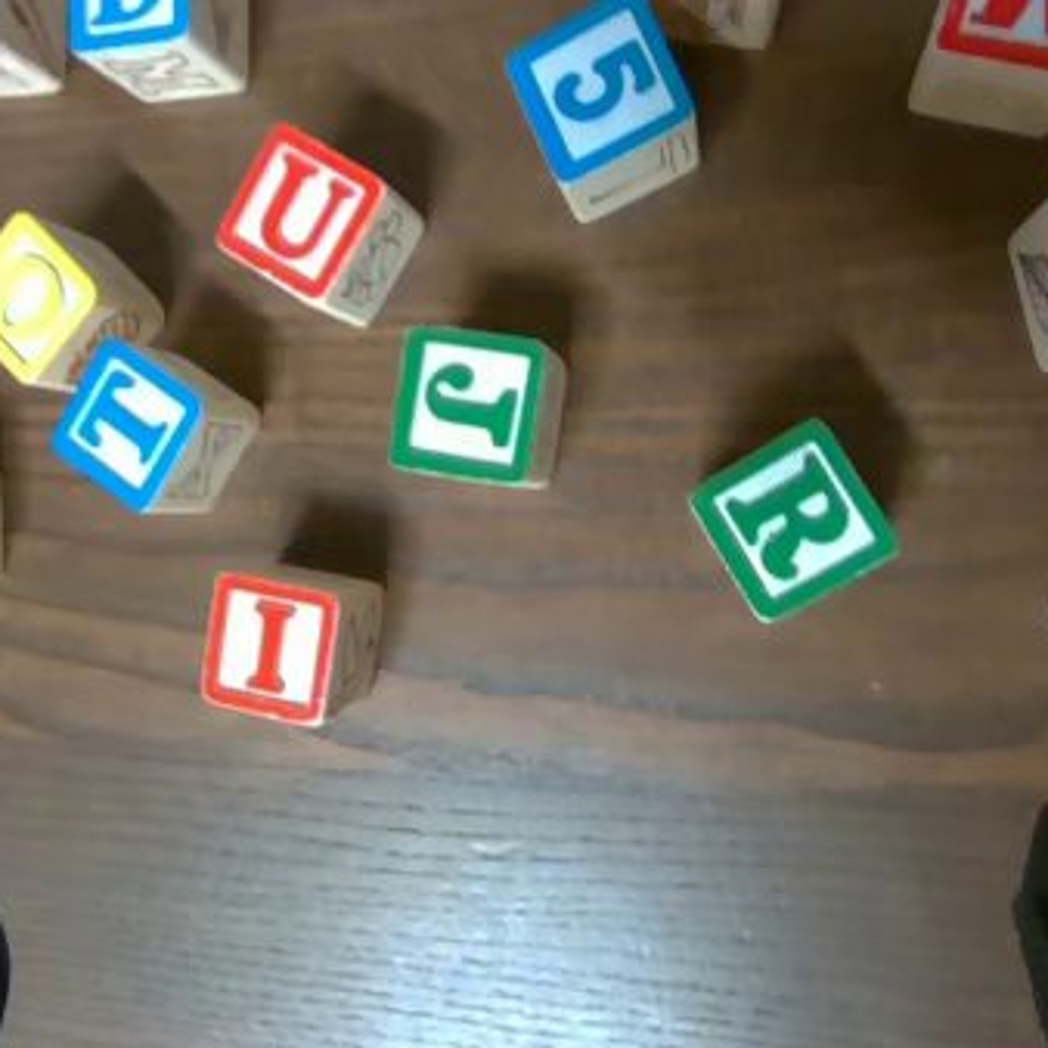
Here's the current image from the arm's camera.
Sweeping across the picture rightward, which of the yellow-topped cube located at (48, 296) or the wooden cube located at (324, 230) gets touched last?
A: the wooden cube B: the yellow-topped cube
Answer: A
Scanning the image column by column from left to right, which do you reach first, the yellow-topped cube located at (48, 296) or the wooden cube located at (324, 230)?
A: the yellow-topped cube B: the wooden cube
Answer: A
